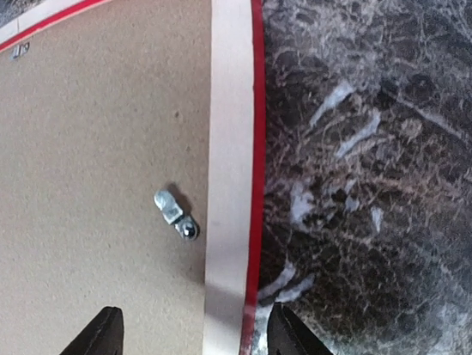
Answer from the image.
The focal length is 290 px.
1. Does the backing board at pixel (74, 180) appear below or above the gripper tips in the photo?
above
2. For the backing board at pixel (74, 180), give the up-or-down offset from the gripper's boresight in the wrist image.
up 22 mm
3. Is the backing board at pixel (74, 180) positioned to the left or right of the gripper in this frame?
left
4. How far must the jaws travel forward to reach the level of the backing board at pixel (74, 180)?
~64 mm
